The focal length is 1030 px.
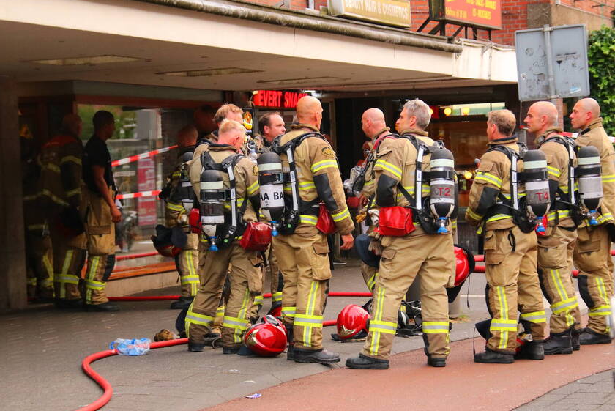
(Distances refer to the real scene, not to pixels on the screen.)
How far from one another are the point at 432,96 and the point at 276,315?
30.0ft

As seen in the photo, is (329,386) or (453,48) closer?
(329,386)

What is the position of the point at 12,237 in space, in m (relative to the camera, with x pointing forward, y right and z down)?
(11.91, -3.38, 0.36)

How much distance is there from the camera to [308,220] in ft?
26.9

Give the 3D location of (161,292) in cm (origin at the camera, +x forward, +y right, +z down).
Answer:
(1362, -192, 115)

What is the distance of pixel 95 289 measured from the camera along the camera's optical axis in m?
11.8

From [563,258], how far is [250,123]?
6.69 meters

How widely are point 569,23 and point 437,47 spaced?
6446mm

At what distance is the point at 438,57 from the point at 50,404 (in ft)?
28.3

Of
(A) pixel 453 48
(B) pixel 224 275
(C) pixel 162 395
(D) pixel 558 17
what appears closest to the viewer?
(C) pixel 162 395

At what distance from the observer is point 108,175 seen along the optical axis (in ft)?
38.9

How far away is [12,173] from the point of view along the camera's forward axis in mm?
11933

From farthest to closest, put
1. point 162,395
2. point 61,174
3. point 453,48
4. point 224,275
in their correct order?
point 453,48 > point 61,174 > point 224,275 > point 162,395

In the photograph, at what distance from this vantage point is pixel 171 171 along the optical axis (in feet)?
46.7

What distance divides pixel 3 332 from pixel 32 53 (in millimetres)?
2789

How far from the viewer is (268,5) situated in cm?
1004

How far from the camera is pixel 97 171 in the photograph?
1162 centimetres

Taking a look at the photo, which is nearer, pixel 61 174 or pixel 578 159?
pixel 578 159

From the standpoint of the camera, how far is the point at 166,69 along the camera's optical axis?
11.8m

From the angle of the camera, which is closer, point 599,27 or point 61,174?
point 61,174

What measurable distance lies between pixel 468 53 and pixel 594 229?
21.8 feet

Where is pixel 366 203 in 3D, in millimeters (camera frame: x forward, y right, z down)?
(9700, 556, -21)

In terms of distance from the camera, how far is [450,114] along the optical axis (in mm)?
18579
